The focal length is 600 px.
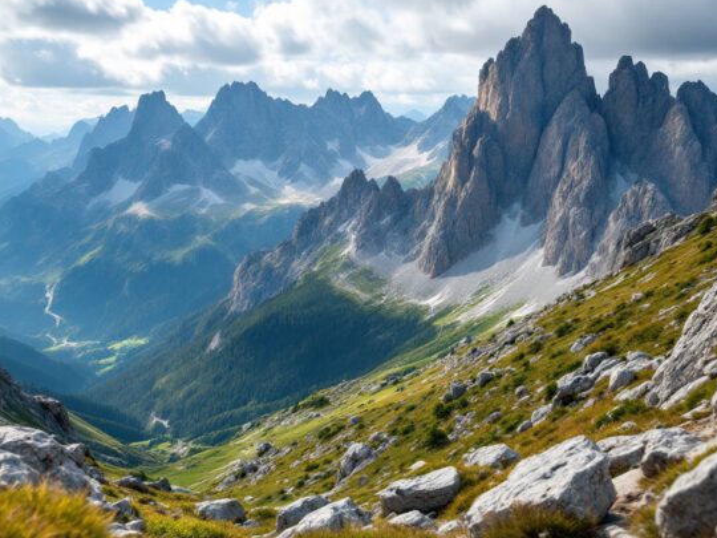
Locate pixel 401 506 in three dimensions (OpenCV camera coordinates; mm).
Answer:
(1456, 8186, 20409)

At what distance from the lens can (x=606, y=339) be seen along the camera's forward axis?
53.9m

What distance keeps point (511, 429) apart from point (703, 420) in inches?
1370

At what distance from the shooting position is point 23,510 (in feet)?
21.3

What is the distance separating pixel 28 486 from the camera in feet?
23.9

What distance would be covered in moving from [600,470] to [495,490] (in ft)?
8.83

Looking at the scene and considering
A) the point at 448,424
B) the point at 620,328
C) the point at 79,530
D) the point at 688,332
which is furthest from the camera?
the point at 448,424

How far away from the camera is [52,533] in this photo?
614cm

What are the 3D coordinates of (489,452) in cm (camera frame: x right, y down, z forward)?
(509, 721, 2359)

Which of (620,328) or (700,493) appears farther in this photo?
(620,328)

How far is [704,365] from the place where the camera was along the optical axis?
21256 mm

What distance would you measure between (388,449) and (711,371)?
58143mm

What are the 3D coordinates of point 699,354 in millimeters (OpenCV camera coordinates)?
(12246, 3103, 22393)

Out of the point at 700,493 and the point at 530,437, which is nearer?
the point at 700,493

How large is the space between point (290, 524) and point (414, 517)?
380 inches

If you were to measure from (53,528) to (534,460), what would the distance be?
446 inches

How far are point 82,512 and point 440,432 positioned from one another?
202ft

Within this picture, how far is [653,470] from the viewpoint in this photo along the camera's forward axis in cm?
1261

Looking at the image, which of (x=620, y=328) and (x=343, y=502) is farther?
(x=620, y=328)

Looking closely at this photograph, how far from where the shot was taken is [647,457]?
503 inches

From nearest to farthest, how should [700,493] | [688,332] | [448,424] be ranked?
1. [700,493]
2. [688,332]
3. [448,424]

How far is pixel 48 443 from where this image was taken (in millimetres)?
19472

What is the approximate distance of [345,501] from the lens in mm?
19299
